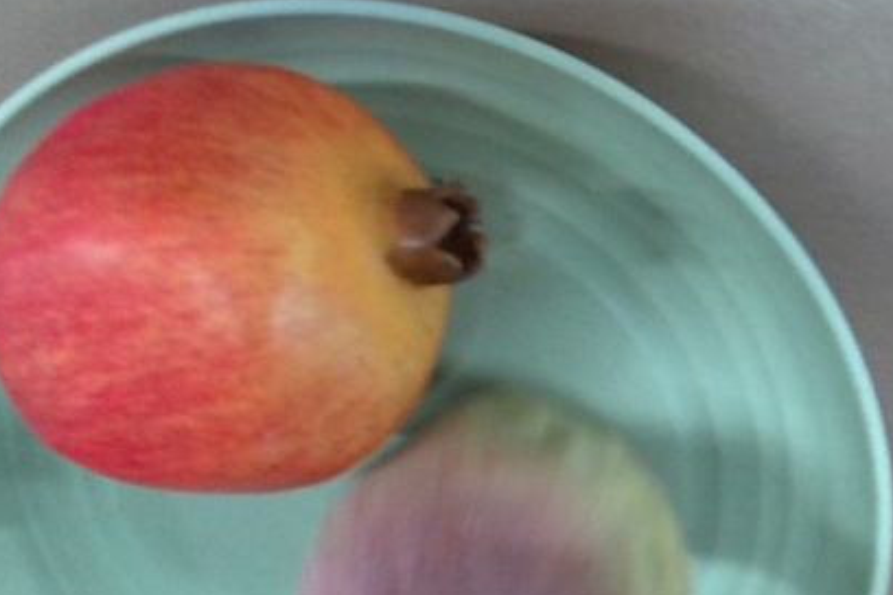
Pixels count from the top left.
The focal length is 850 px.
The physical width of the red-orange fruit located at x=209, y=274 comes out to 7.5 cm.
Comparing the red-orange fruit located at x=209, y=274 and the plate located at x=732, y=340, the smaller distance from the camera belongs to the red-orange fruit.
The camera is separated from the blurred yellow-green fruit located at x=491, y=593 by 14.1 cm.
